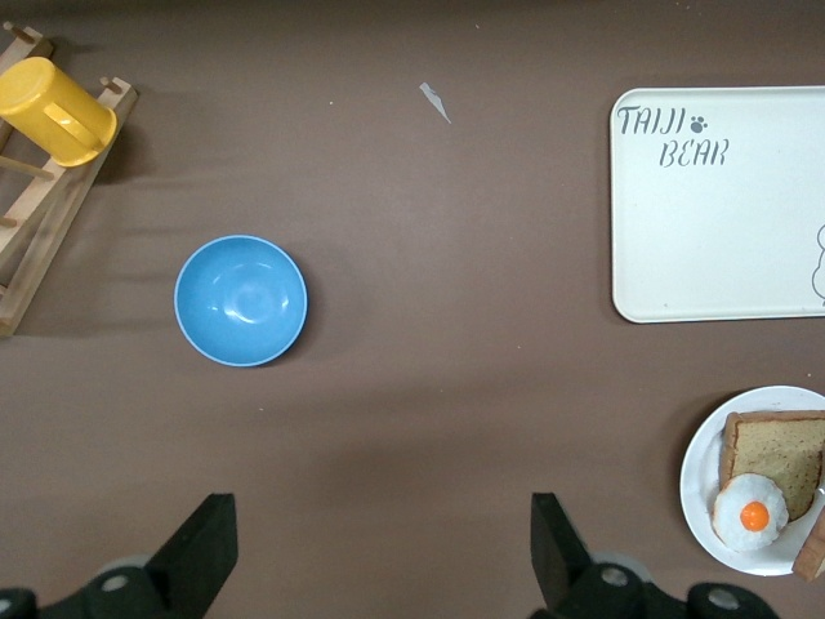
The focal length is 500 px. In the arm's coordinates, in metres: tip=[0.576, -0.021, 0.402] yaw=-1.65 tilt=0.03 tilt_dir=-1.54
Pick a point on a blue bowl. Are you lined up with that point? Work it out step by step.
Blue bowl: pixel (241, 301)
Where the gripper would land: (396, 340)
Gap right in the image ≈ -0.167 m
Gap up in the image ≈ 0.049 m
Image right, in the arm's axes = (cos(yaw), sin(yaw)) = (cos(-1.65), sin(-1.65)) = (-0.079, -0.997)
Image up, in the arm's axes = (-sin(yaw), cos(yaw)) = (0.997, -0.079)
Move = gap right × image right + gap up × image up = -0.167 × (-0.079, -0.997) + 0.049 × (0.997, -0.079) = (0.062, 0.163) m
New position = tip + move = (0.576, -0.021) + (0.062, 0.163) = (0.638, 0.142) m
Length of the move = √(0.062² + 0.163²) = 0.174 m
Lined up (within 0.02 m)? 0.174 ≥ 0.02, so no
